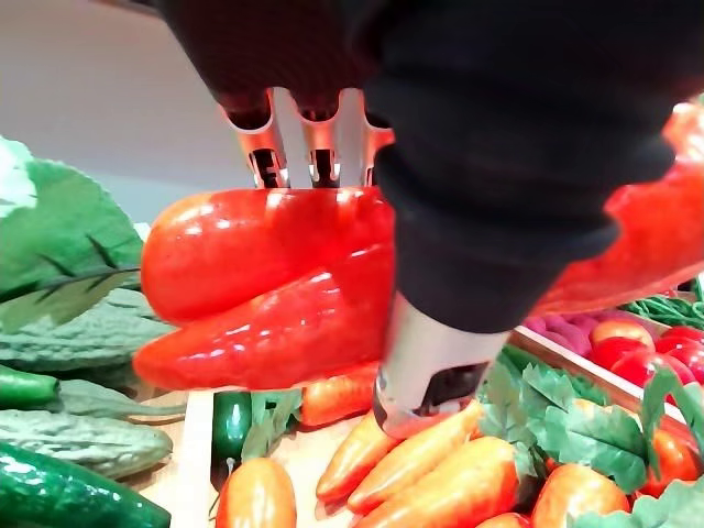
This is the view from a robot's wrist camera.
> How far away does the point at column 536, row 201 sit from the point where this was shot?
Roughly 52 millimeters from the viewpoint.
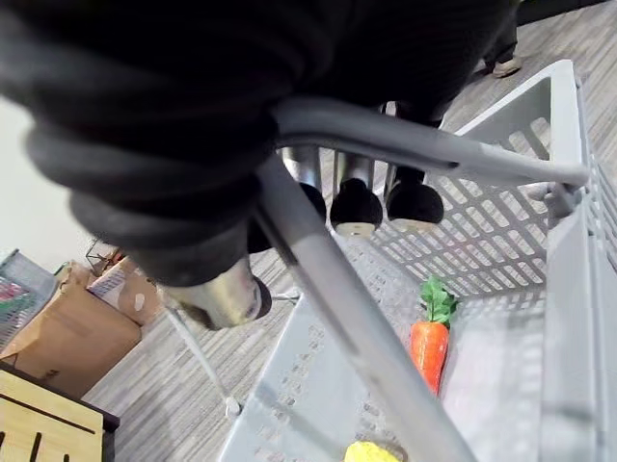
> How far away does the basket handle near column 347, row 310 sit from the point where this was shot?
Roughly 74 millimeters from the viewpoint.
